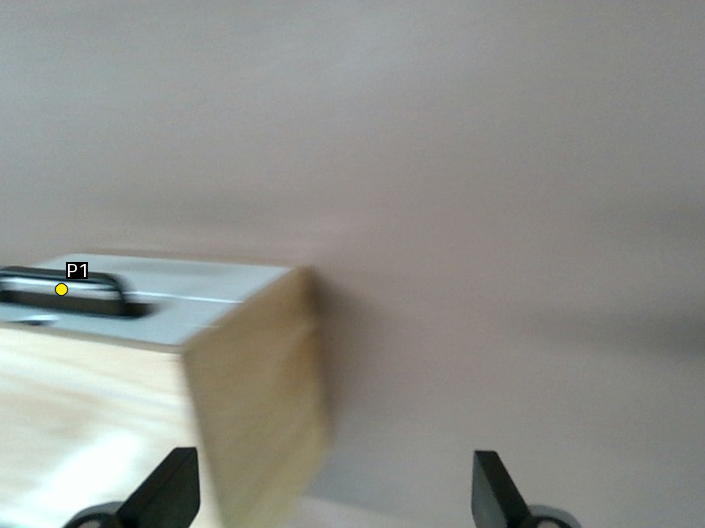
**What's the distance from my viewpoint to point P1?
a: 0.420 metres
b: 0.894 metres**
a

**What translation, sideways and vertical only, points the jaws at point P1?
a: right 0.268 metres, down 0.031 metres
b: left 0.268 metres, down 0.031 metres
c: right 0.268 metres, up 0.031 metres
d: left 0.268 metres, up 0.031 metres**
d

